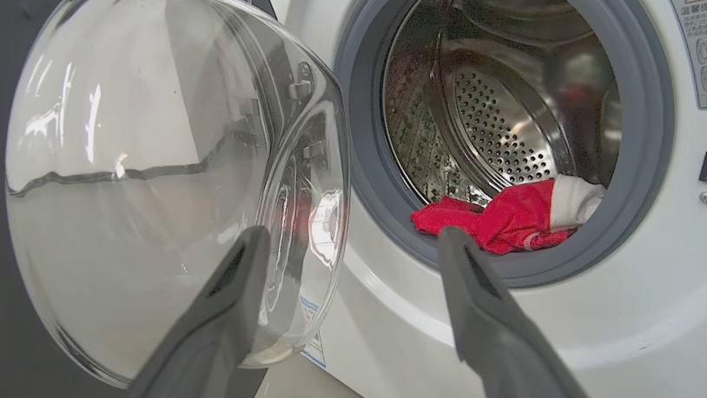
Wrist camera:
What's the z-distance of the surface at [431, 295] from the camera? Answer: 50.7 centimetres
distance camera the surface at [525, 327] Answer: 7.4 centimetres
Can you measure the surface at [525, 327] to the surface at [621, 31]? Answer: 30.1 centimetres
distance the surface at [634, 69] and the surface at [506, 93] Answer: 45.8 centimetres
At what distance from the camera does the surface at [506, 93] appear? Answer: 74.0 centimetres
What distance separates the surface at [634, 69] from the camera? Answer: 29.7 centimetres
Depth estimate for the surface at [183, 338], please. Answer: 7.5 centimetres
